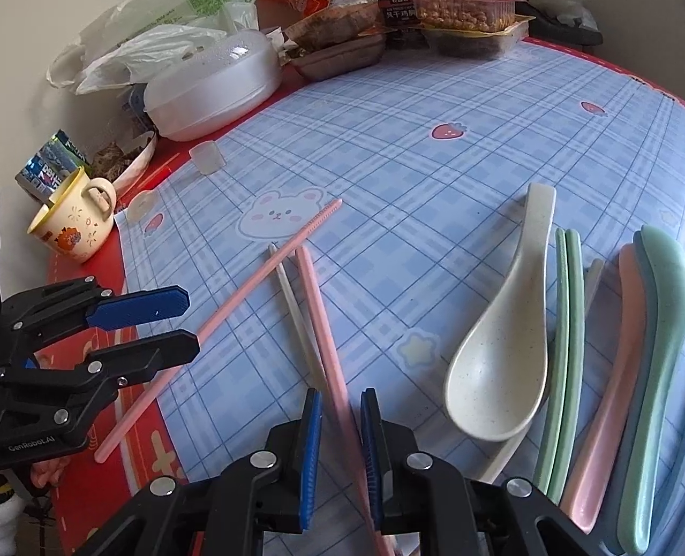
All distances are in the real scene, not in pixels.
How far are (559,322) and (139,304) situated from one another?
0.198 meters

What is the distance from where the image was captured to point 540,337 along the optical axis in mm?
109

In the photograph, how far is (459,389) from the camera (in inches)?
4.11

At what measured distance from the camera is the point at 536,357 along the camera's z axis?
0.105 metres

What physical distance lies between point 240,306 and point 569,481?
180mm

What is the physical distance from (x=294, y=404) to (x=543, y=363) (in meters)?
0.105

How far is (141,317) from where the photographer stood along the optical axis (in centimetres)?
15.5

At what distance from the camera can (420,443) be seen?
112mm

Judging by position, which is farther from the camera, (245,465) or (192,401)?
(192,401)

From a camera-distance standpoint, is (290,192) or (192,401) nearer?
(192,401)

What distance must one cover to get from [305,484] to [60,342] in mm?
318

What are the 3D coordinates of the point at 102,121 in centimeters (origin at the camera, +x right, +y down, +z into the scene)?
(-44.3, -31.0, 44.5)

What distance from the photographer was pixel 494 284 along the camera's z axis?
0.143 meters

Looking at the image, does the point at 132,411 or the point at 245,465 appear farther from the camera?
the point at 132,411

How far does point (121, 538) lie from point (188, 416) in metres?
0.113

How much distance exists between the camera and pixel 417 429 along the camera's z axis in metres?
0.116

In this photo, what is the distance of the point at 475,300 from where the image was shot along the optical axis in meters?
0.141

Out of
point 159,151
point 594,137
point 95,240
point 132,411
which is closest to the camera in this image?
point 132,411

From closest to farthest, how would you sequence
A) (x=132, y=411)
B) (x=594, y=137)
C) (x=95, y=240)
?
(x=132, y=411)
(x=594, y=137)
(x=95, y=240)

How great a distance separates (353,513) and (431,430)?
4.5 cm

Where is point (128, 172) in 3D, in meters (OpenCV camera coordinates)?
(-0.272, -0.145, 0.344)

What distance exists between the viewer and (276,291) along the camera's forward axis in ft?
0.588

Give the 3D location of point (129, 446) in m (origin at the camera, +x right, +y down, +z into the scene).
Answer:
(-0.127, 0.096, 0.146)
